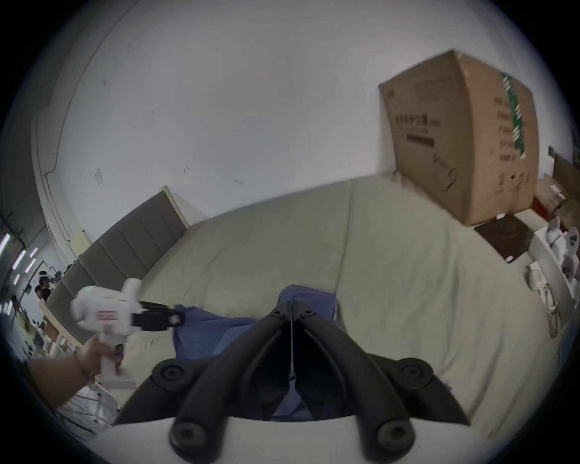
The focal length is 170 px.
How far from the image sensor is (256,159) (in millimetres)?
913

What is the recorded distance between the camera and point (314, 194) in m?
0.84

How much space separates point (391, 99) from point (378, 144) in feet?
0.89

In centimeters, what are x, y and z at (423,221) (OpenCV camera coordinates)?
(40.1, -3.3, 41.4)

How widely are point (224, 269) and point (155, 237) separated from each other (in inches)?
29.51

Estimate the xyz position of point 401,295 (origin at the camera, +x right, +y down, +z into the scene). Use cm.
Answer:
(21.8, 12.3, 27.4)

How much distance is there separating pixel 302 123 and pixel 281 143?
0.507 feet

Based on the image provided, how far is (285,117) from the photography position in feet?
2.51

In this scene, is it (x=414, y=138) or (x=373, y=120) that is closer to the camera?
(x=414, y=138)

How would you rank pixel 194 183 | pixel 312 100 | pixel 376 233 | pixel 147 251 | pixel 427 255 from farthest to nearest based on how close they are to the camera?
pixel 194 183, pixel 147 251, pixel 312 100, pixel 376 233, pixel 427 255

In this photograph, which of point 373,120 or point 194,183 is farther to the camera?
point 194,183

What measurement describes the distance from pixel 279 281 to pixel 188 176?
1.03m

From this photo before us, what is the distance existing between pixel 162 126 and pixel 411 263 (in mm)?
1479

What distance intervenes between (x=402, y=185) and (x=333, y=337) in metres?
0.78

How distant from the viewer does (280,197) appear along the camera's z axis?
0.98 metres

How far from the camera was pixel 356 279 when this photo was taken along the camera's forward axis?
0.35 m

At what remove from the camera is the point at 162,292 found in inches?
21.76

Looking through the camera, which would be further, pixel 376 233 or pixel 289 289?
pixel 376 233

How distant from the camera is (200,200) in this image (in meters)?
1.11

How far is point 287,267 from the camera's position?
18.14 inches

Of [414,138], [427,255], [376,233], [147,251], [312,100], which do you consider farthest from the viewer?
[147,251]

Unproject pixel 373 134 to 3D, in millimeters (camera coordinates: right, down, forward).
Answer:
(445, -521, 748)

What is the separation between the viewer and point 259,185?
100.3 centimetres
